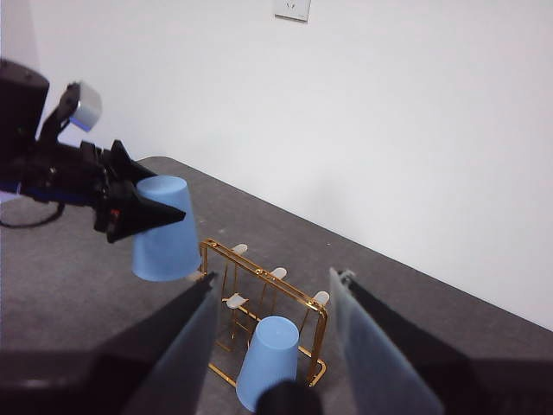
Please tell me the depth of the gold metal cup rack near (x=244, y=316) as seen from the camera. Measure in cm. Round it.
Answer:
70
